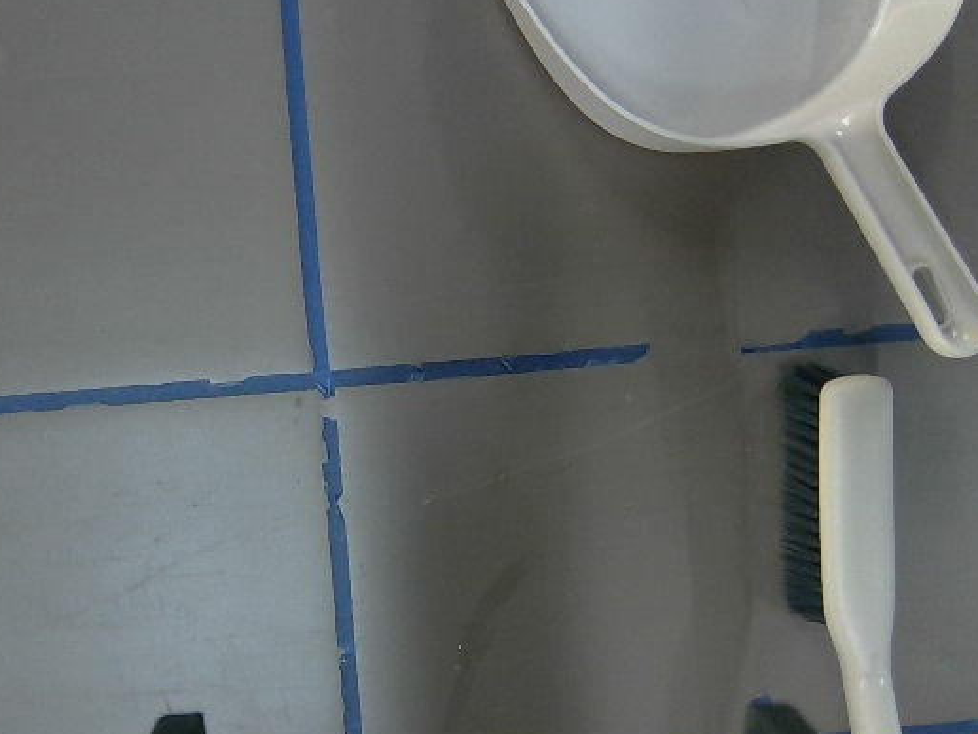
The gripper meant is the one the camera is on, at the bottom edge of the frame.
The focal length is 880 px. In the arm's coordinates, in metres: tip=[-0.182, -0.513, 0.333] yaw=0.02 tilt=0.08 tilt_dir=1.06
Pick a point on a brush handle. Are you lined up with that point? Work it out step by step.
Brush handle: pixel (857, 403)
Where the gripper would land: (405, 490)
Offset right in the picture ≈ 0.235 m
Offset up in the picture ≈ 0.045 m
Picture right, in the arm's axes = (cos(yaw), sin(yaw)) = (cos(0.02), sin(0.02)) = (1.000, 0.020)
Picture up, in the arm's axes = (-sin(yaw), cos(yaw)) = (-0.020, 1.000)
Move = offset right × picture right + offset up × picture up = 0.235 × (1.000, 0.020) + 0.045 × (-0.020, 1.000) = (0.234, 0.050) m
Goal = tip + move = (-0.182, -0.513) + (0.234, 0.050) = (0.052, -0.463) m
Length of the move = √(0.234² + 0.050²) = 0.239 m
Lined up (within 0.02 m)? 0.239 ≥ 0.02, so no
